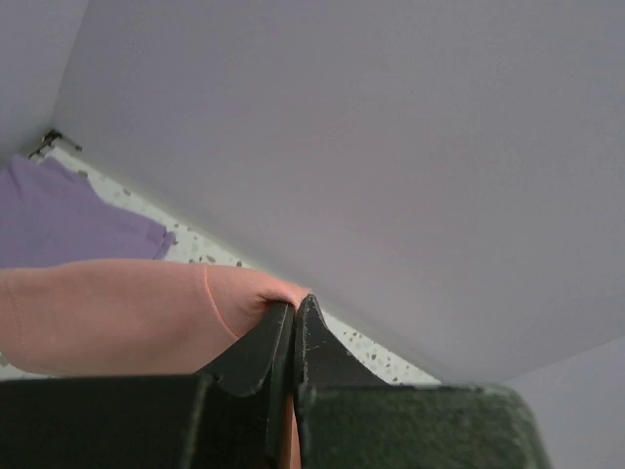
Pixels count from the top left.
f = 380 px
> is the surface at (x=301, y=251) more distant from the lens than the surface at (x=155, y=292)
yep
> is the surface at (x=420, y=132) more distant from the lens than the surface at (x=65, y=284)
yep
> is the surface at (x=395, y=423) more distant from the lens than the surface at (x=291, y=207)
nope
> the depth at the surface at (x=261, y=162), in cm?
about 66.9 centimeters
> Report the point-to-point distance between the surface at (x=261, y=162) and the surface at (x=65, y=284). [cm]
about 52.9 centimeters
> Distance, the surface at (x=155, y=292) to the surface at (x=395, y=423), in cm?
about 14.6 centimeters
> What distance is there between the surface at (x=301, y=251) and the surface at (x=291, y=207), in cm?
about 11.3 centimeters
